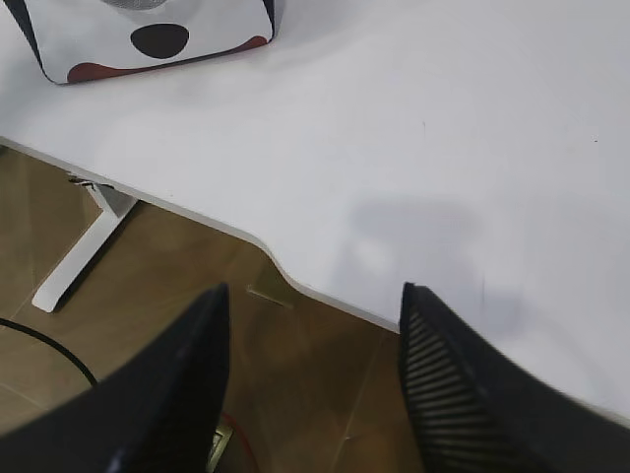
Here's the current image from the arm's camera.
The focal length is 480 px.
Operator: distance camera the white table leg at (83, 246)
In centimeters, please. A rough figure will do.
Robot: Estimated at 127 cm.
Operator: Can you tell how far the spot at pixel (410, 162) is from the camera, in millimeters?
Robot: Roughly 435 mm.
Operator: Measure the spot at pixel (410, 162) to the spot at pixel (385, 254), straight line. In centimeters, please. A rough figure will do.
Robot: About 10 cm, straight-line.
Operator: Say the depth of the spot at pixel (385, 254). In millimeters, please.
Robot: Around 385 mm.
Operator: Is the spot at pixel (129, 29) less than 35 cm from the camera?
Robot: No
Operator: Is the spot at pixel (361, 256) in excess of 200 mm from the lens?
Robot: Yes
